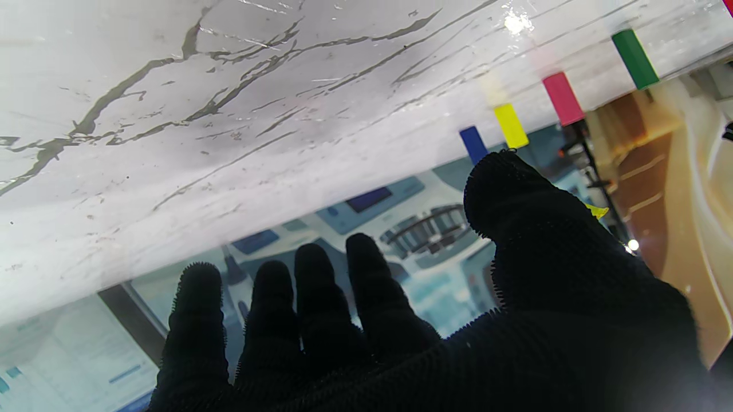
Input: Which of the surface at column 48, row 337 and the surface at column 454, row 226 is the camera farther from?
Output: the surface at column 454, row 226
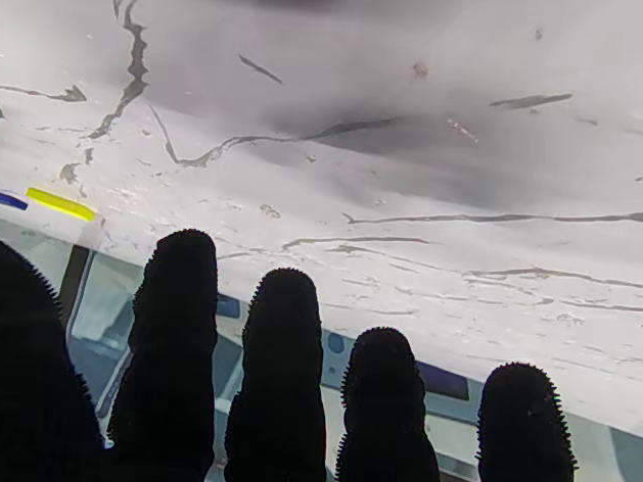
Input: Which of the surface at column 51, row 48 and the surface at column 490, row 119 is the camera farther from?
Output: the surface at column 51, row 48
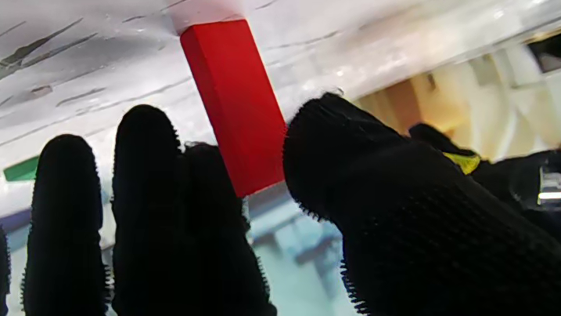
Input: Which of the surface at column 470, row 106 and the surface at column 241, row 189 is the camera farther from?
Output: the surface at column 470, row 106
